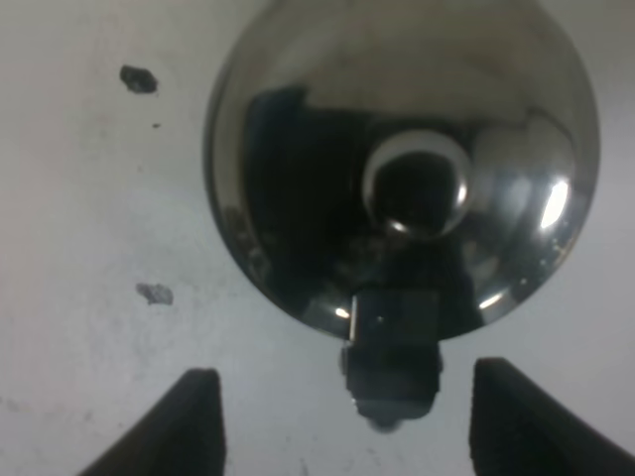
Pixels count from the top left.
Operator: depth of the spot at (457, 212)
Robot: about 97 mm
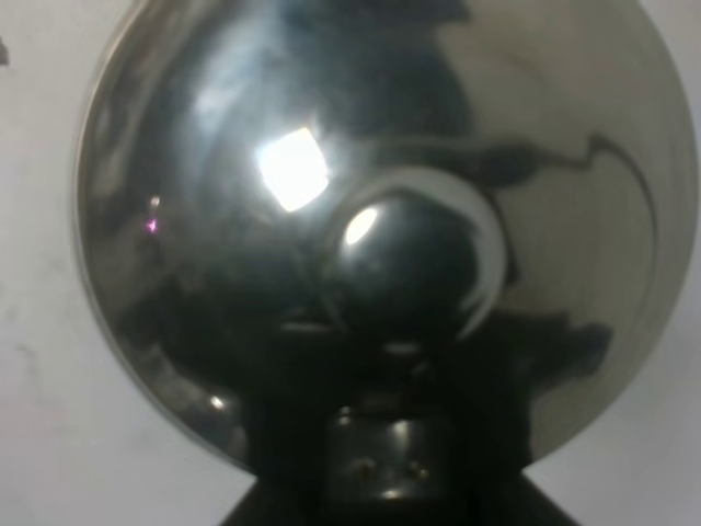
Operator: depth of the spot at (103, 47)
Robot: about 273 mm
